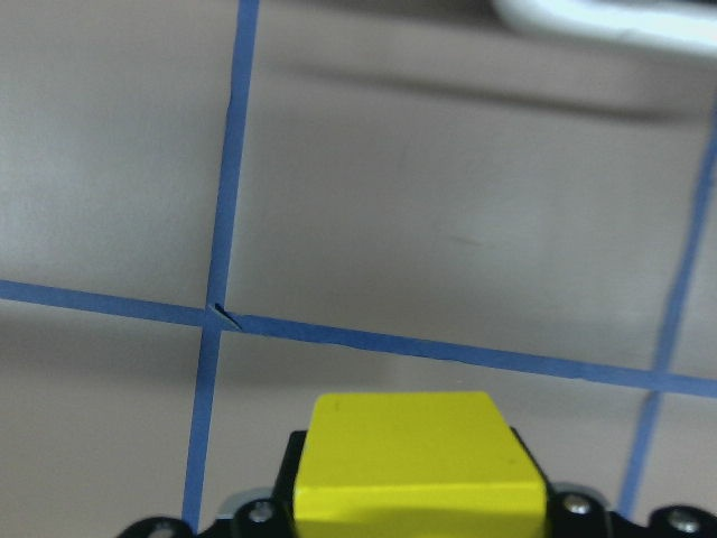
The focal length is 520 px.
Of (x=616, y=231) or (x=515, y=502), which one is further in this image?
(x=616, y=231)

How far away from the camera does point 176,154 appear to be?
273 mm

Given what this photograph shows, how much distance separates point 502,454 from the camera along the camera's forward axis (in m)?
0.109

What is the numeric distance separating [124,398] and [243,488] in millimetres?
84

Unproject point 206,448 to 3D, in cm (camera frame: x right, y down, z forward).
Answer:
(-8.9, 10.2, 29.3)

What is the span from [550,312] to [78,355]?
26.2 cm

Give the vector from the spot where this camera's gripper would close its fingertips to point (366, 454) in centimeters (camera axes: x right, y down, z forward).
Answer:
(-1.1, -1.9, -5.1)

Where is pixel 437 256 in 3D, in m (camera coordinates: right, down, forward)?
(0.040, -0.006, 0.281)

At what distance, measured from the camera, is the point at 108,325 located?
286 mm

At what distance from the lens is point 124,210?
27.7 cm

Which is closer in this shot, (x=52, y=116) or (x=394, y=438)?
(x=394, y=438)

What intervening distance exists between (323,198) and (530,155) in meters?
0.112

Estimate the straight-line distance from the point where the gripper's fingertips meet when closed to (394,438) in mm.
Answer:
48

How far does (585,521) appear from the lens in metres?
0.107

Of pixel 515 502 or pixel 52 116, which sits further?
pixel 52 116

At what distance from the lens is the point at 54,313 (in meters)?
0.284

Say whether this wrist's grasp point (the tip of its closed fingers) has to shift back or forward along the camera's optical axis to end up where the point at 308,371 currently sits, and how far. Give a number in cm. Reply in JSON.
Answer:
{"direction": "forward", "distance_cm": 12.7}

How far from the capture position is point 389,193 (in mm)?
277

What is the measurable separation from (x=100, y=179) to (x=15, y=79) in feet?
0.216

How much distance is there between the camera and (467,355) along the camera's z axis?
286 mm

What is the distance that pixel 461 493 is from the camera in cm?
9.7

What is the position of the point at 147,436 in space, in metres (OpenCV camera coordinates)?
(-0.123, 0.096, 0.294)

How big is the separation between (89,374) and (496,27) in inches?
11.40

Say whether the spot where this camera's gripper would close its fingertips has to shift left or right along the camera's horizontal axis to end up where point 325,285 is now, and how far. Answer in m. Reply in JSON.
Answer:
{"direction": "left", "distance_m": 0.033}

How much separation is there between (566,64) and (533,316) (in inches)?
5.27
